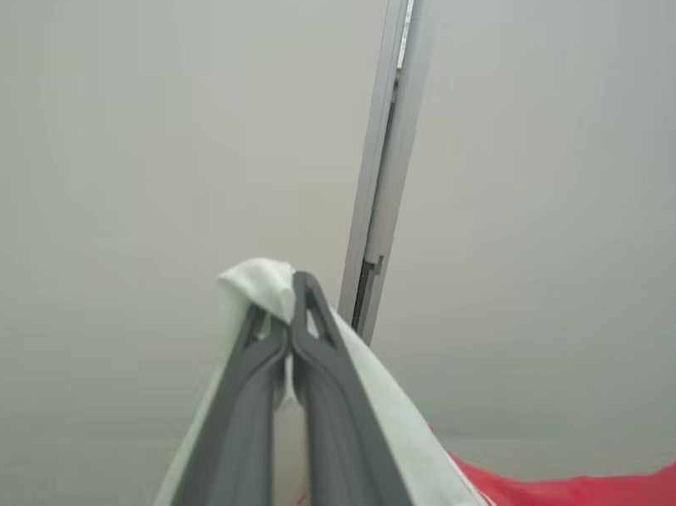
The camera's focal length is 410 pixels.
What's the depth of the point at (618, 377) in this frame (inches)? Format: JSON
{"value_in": 35.9}
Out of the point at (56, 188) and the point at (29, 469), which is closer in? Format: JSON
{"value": "point at (29, 469)"}
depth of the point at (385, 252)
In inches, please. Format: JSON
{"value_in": 27.8}
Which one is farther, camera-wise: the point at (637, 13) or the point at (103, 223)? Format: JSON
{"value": "point at (637, 13)"}
